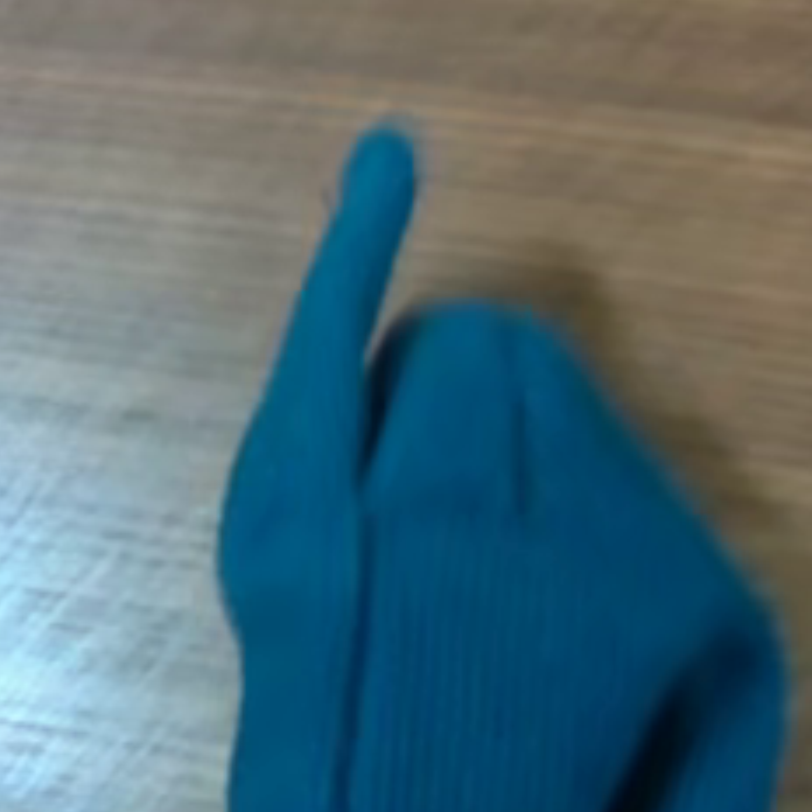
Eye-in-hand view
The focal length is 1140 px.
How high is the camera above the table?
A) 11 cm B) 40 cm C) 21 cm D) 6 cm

A

